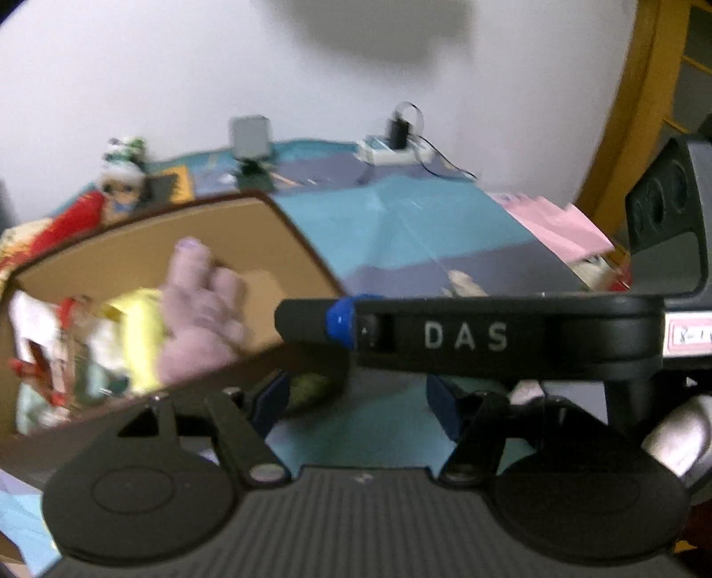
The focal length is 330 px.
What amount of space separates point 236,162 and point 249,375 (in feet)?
1.845

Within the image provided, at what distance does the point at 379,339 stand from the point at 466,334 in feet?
0.081

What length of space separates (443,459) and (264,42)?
2.269 feet

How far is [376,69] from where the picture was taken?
1.929ft

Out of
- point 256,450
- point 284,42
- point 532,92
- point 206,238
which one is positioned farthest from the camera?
point 532,92

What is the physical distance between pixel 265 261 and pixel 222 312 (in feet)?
0.360

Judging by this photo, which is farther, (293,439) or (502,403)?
(293,439)

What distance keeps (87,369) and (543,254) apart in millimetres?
632

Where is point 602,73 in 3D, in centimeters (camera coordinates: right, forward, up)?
(88.8, 77.3, 82.7)

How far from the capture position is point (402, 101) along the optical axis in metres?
0.667

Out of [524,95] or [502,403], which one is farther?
[524,95]

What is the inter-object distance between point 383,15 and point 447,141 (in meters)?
0.388

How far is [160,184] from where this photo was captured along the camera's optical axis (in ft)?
1.634

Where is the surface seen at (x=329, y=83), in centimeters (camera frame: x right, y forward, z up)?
(-7.2, 57.7, 43.3)

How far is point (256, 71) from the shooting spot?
0.500 meters

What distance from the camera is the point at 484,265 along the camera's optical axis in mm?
453

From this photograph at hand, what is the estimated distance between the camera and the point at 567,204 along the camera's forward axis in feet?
4.131

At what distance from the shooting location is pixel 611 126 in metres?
0.976

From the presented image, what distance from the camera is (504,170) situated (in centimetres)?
95.9

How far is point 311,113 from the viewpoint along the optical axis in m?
0.612

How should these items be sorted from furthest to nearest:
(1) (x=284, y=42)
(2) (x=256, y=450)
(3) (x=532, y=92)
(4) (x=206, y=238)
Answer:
(3) (x=532, y=92), (1) (x=284, y=42), (4) (x=206, y=238), (2) (x=256, y=450)

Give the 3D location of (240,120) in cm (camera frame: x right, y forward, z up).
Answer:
(-21.4, 48.6, 30.2)
